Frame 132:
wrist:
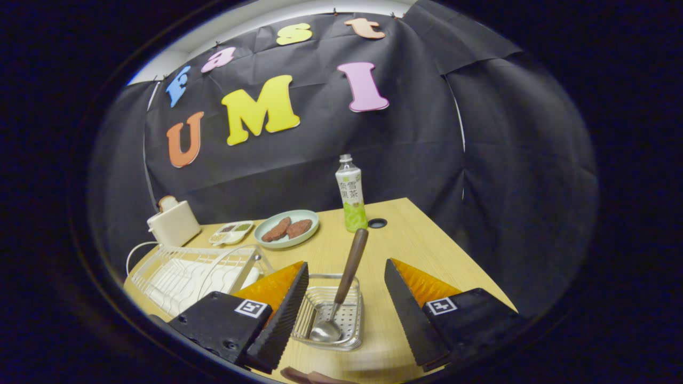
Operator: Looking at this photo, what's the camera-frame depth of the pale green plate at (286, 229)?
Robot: 0.444 m.
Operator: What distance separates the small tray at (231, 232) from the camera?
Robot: 0.495 m.
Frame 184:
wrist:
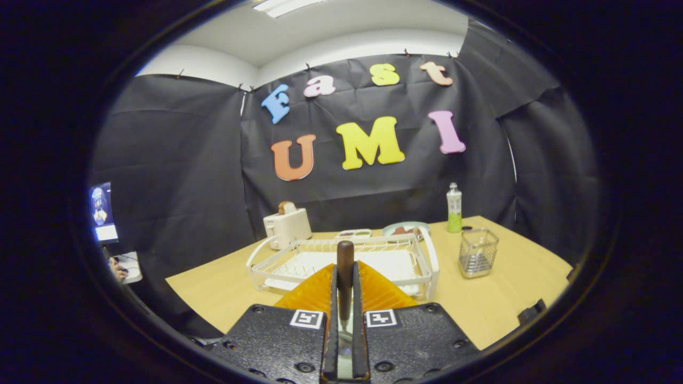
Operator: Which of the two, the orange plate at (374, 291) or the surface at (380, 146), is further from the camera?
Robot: The surface at (380, 146).
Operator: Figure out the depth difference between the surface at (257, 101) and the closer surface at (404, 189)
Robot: 0.203 m.
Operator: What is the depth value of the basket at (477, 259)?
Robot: 0.268 m.
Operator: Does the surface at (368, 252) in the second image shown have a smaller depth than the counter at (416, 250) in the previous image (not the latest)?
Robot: No.
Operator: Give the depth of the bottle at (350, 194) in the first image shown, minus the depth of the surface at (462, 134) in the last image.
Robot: -0.360 m.
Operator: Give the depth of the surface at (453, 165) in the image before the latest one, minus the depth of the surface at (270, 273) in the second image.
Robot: 0.289 m.
